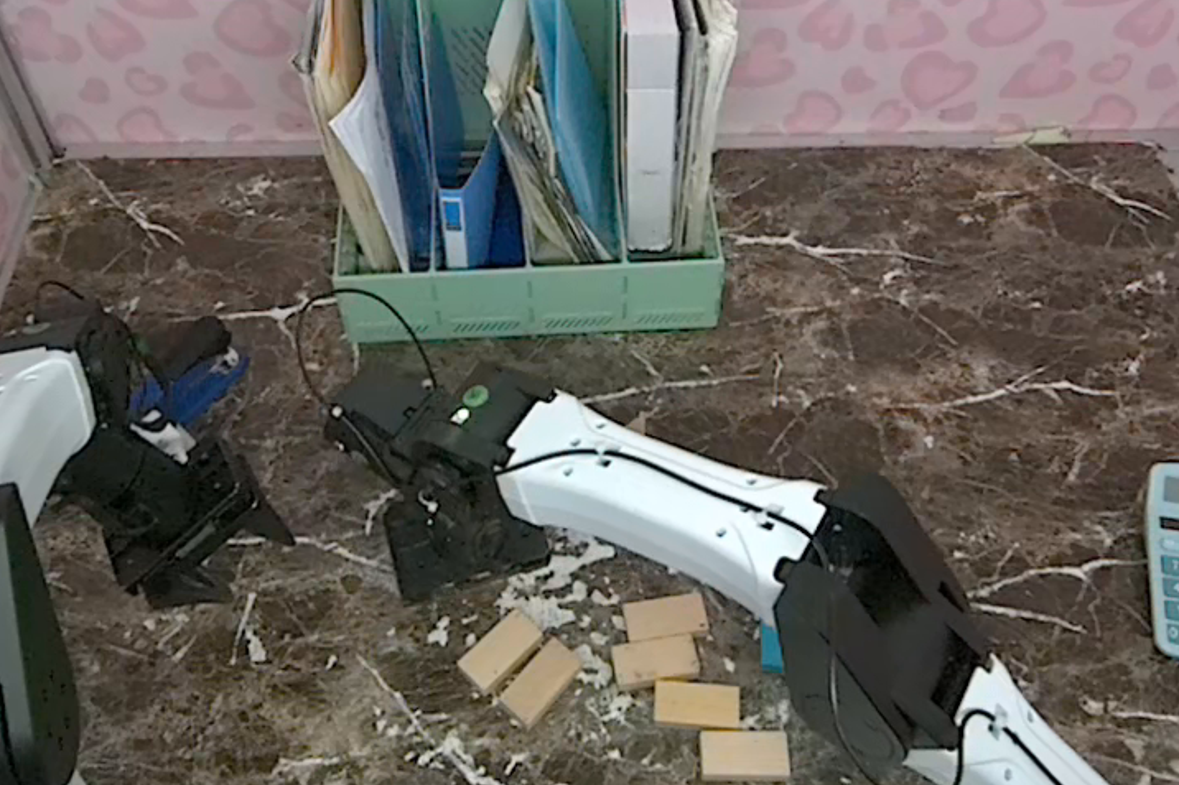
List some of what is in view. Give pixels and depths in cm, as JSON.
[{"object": "papers and folders stack", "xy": [549, 145], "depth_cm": 97.0}, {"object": "mint green file organizer", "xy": [522, 94], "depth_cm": 95.6}]
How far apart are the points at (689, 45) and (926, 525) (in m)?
0.421
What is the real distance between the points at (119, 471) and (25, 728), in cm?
29.4
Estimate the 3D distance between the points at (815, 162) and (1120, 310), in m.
0.312
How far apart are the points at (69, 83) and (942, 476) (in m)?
0.891
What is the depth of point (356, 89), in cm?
91.8
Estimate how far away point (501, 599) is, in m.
0.932
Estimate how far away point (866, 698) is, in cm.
58.2
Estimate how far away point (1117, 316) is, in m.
1.102
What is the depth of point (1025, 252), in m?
1.149
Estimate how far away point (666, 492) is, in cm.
64.0
